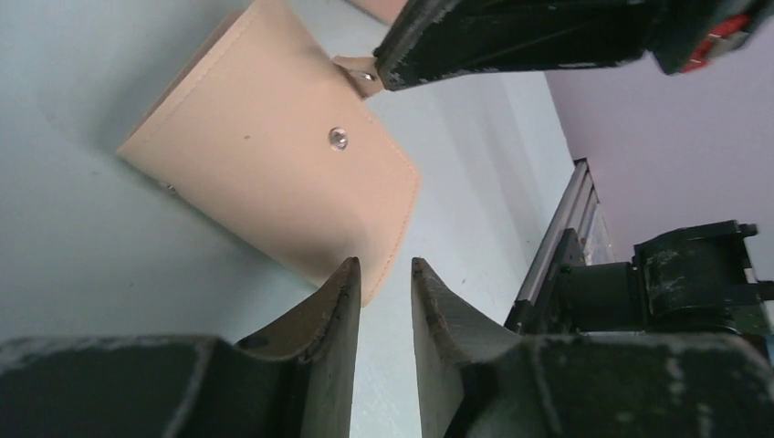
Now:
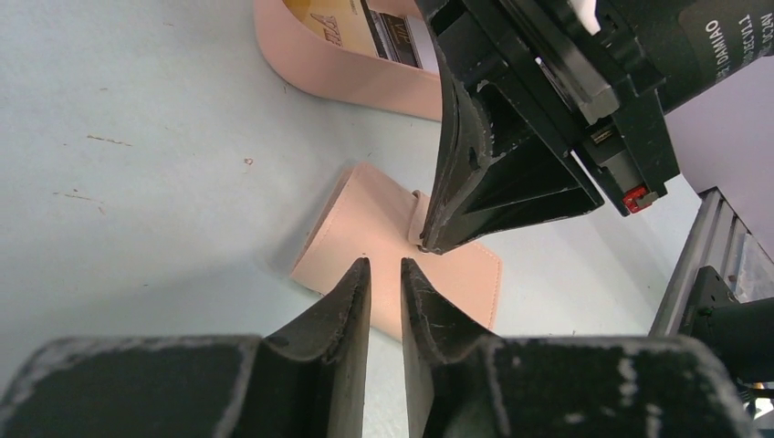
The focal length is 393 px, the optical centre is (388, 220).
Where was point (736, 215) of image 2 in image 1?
[593, 186]
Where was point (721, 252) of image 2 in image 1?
[579, 217]
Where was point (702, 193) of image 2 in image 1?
[575, 161]
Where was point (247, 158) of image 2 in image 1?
out of view
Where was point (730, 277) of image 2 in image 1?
[582, 240]
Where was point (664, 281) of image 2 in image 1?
[539, 238]
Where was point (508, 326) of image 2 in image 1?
[404, 271]
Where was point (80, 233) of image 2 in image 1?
out of view
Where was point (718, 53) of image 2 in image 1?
moved
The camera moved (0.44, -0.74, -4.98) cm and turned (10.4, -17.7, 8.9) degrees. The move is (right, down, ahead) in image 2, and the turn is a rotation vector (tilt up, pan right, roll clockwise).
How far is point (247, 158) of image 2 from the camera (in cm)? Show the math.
Match in image 1: out of view, so can't triangulate
Depth by eye ≈ 19.6 cm
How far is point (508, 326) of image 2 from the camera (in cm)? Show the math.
Match in image 1: (404, 271)
Lens distortion: small
Without the rotation = (404, 271) rotated by (-10.4, 17.7, -8.9) degrees = (550, 339)
Disparity in x = 550 - 508 = 42 px
Pixels from centre = 550 - 388 = 162 px
Depth = (focal length · move right - pixels from centre · move ahead) / disparity = (393 · 0.44 - 162 · (-4.98)) / 42 = (172.92 - (-806.76)) / 42 = 979.68 / 42 = 23.3 cm
